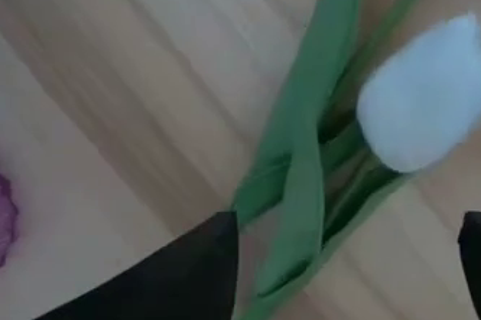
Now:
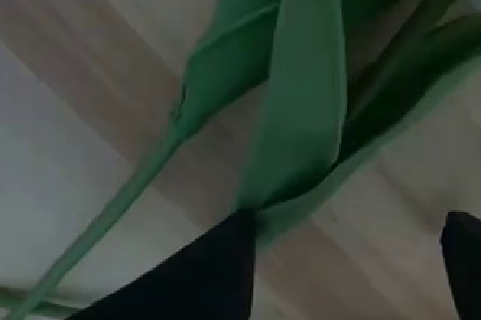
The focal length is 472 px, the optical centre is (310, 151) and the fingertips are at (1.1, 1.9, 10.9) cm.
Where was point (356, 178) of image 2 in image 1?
[333, 263]
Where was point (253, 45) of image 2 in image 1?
[273, 183]
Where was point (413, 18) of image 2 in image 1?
[359, 166]
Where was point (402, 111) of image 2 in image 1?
[353, 214]
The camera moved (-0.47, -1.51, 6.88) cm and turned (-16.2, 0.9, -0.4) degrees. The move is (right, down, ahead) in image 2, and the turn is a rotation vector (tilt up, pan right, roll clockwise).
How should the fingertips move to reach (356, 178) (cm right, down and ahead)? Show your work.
Same point in image 1: (333, 263)
Lens distortion: small
Without the rotation = (333, 263) rotated by (16.2, -0.9, 0.4) degrees = (325, 128)
Parallax in y = 128 - 178 = -50 px
Pixels from centre = 128 - 151 = -23 px
Depth = (focal length × move down - pixels from centre × move ahead) / parallax = (472 × (-1.51) - (-23) × 6.88) / (-50) = (-712.72 - (-158.24)) / (-50) = -554.48 / (-50) = 11.1 cm
Right of the camera = (x - centre x) × depth / focal length = (356 - 310) × 11.1 / 472 = 1.1 cm
Down from the camera = (y - centre y) × depth / focal length = (178 - 151) × 11.1 / 472 = 0.6 cm
From the fingertips = (right, down, depth) - fingertips = (1.1, 0.6, 11.1) - (1.1, 1.9, 10.9) = (0.0, -1.3, 0.2) cm
Is that point where the fingertips would close? maybe
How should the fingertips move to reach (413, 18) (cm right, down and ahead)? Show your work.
Same point in image 1: (359, 166)
Lens distortion: small
Without the rotation = (359, 166) rotated by (16.2, -0.9, 0.4) degrees = (353, 30)
Parallax in x = 353 - 413 = -60 px
Pixels from centre = 353 - 310 = 43 px
Depth = (focal length × move right - pixels from centre × move ahead) / parallax = (472 × (-0.47) - 43 × 6.88) / (-60) = (-221.84 - 295.84) / (-60) = -517.68 / (-60) = 8.6 cm
Right of the camera = (x - centre x) × depth / focal length = (413 - 310) × 8.6 / 472 = 1.9 cm
Down from the camera = (y - centre y) × depth / focal length = (18 - 151) × 8.6 / 472 = -2.4 cm
From the fingertips = (right, down, depth) - fingertips = (1.9, -2.4, 8.6) - (1.1, 1.9, 10.9) = (0.8, -4.3, -2.3) cm
Is that point where the fingertips would close? no
